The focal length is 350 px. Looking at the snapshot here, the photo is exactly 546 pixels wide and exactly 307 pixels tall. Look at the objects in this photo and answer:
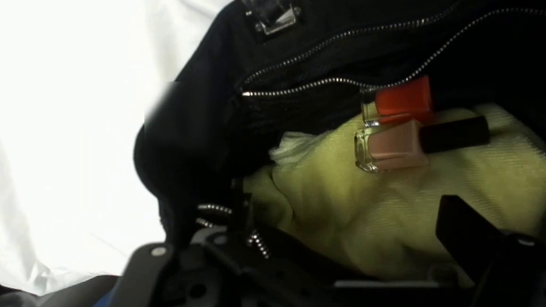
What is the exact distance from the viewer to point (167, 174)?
0.162 metres

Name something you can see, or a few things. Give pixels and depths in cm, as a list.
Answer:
- red bottle [405,99]: 20.9 cm
- pinkish bottle [395,146]: 22.3 cm
- yellow cloth [387,211]: 22.2 cm

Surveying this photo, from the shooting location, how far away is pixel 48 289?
52.7 centimetres

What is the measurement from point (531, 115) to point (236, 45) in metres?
0.178

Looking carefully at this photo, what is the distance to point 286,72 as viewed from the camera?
19.2 cm

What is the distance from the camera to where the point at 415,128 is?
214mm

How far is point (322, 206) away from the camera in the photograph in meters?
0.260

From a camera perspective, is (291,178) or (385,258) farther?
(291,178)

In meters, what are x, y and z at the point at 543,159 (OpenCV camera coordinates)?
(0.154, 0.003, 0.193)

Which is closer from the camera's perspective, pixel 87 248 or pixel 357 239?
pixel 357 239

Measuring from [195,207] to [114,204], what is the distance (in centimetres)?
28.3

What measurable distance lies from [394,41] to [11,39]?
357 millimetres

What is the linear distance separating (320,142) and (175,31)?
0.483ft

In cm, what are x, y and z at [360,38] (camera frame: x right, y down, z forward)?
(4.6, -6.0, 18.1)

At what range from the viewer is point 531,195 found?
19.9 cm

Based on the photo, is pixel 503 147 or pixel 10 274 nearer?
pixel 503 147

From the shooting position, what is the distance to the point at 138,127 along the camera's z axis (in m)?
0.341

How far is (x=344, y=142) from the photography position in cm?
24.6
